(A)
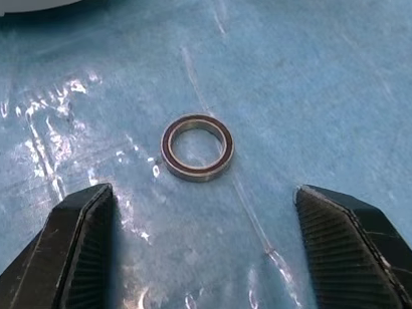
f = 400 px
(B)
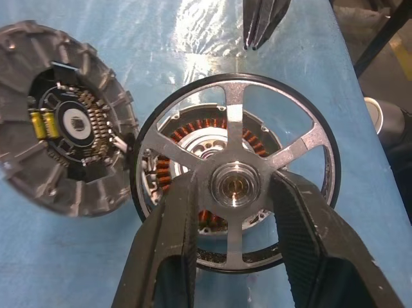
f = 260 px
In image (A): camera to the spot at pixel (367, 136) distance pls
Approximately 12.2 centimetres
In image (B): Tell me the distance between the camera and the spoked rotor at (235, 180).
Approximately 9.3 centimetres
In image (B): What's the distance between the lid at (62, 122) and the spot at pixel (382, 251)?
Approximately 22.0 centimetres
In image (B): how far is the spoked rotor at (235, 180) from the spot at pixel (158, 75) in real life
Approximately 17.6 centimetres
